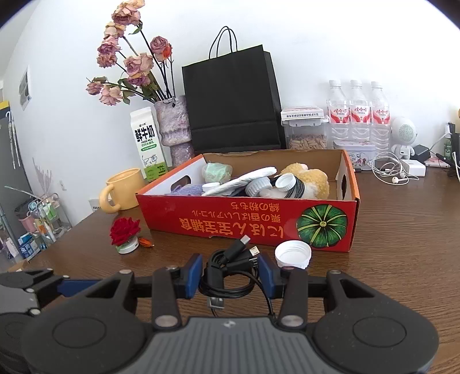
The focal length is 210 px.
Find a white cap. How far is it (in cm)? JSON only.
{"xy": [286, 181], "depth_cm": 29.5}
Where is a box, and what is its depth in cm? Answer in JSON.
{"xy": [269, 221], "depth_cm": 25.1}
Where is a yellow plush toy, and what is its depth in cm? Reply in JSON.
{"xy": [315, 179], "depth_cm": 30.5}
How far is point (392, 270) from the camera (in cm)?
18.2
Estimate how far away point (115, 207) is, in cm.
45.2
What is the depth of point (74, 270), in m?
0.282
